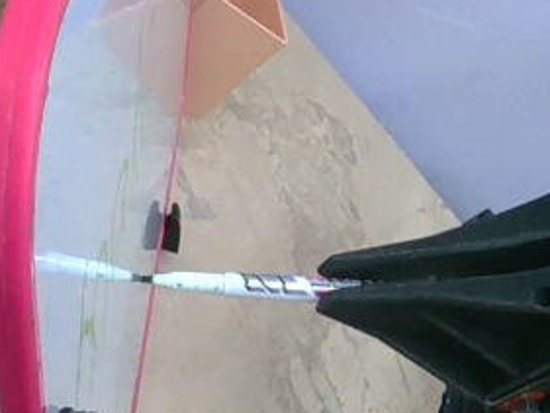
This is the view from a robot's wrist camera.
**Question:** Calculate the distance from the spot at <376, 61> to the spot at <204, 320>. (in cm) Round it.
**Answer:** 49 cm.

**Question:** Estimate depth: the spot at <464, 10>. (in cm) Round it.
**Answer:** 89 cm.

**Question:** What depth does the camera see the spot at <204, 320> at? (in cm) Round it.
**Answer:** 52 cm.

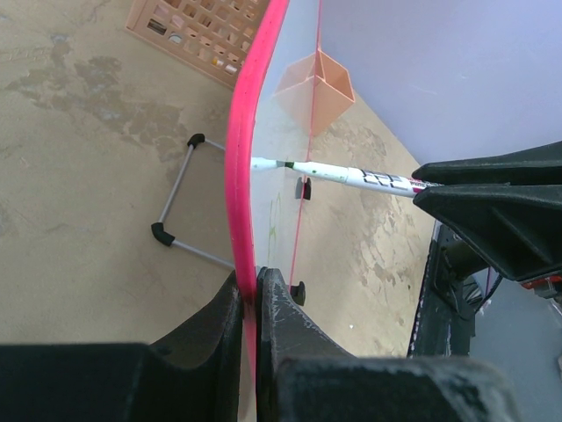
**Question:** Calculate the distance from the spot at <116, 228> to the spot at <527, 294>. (in cm) Round it.
**Answer:** 91 cm.

**Question:** Estimate depth: the spot at <116, 228>. (in cm) Round it.
**Answer:** 33 cm.

**Question:** What depth does the camera see the spot at <198, 235> at? (in cm) Round it.
**Answer:** 39 cm.

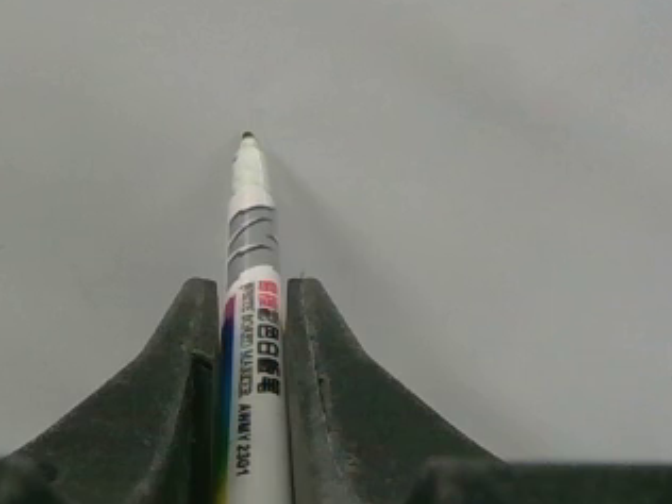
**Question:** Calculate the distance from the spot at <524, 354> to the spot at <290, 139>. (in cm) Round it.
**Answer:** 8 cm.

**Question:** Estimate depth: the spot at <37, 311>. (in cm) Round it.
**Answer:** 24 cm.

**Question:** What depth does the camera see the spot at <290, 120> at? (in cm) Round it.
**Answer:** 22 cm.

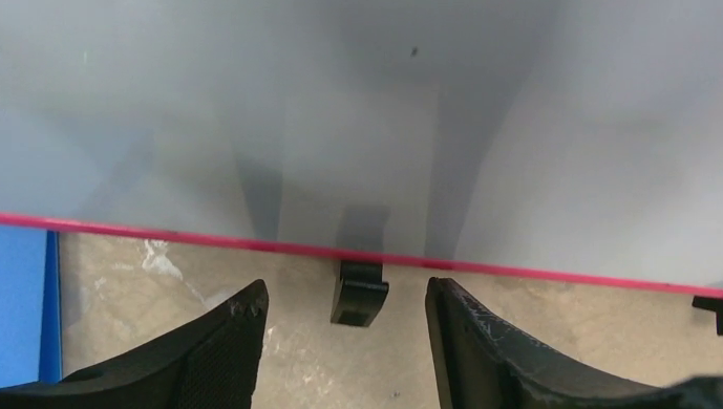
**Question:** Calculate the distance from the spot at <420, 400> to the spot at <432, 304>. (in cm) Round it.
**Answer:** 5 cm.

**Question:** Estimate depth: the spot at <377, 306>. (in cm) Round it.
**Answer:** 13 cm.

**Question:** What depth does the camera see the spot at <679, 343> at? (in cm) Round it.
**Answer:** 19 cm.

